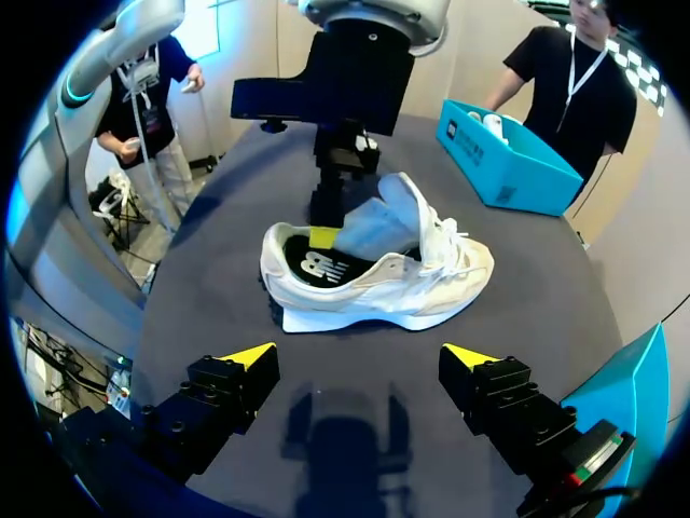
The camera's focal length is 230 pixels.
In this image, the depth of the point at x=444, y=216 is roughly 0.390 m.
The actual distance between the point at x=195, y=168 and the point at x=238, y=180 is close to 2.323 m.
The camera is separated from the point at x=203, y=268 by 0.298 m.
The point at x=195, y=168 is at a depth of 1.888 m.
The distance from the camera to the point at x=279, y=200 is 0.392 m.
The point at x=238, y=180 has a depth from the camera of 0.434 m.
